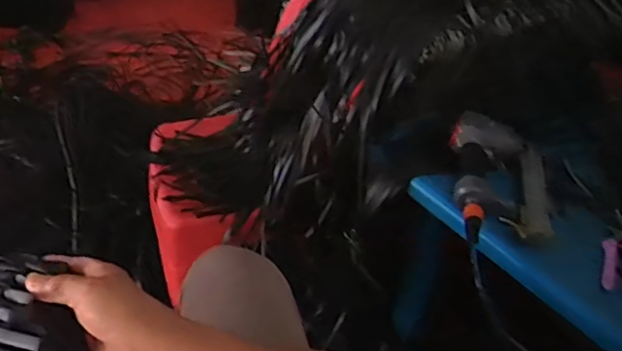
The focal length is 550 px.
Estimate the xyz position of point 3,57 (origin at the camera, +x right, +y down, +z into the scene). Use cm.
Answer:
(-113.7, -43.5, 203.0)

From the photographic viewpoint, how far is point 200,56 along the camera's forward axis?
2.246 meters

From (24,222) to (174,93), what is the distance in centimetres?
76.6

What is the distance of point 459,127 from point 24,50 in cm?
180.4

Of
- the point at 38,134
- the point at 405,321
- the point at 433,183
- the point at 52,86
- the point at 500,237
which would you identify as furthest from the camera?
the point at 52,86

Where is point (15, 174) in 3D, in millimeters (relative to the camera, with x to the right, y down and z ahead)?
(-813, -4, 1514)

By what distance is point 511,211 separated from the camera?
2.610 ft

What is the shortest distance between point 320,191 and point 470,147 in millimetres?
265

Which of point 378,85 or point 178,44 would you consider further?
point 178,44

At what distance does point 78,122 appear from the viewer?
5.439 ft

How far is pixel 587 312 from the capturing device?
698 millimetres

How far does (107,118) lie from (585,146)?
1.294 meters

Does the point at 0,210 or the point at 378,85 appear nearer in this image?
the point at 378,85

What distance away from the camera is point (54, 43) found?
83.55 inches

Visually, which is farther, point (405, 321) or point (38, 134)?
point (38, 134)

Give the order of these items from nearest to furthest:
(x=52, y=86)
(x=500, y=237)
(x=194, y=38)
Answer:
(x=500, y=237) → (x=52, y=86) → (x=194, y=38)

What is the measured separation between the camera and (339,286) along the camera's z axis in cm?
109.2

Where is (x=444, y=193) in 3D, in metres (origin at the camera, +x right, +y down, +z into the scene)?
(0.206, 0.028, 0.849)

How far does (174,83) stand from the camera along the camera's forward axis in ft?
6.486

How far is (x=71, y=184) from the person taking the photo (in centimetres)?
146.3

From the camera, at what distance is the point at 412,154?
0.957 metres

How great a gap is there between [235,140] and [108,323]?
2.765 ft

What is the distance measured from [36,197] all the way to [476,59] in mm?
1144
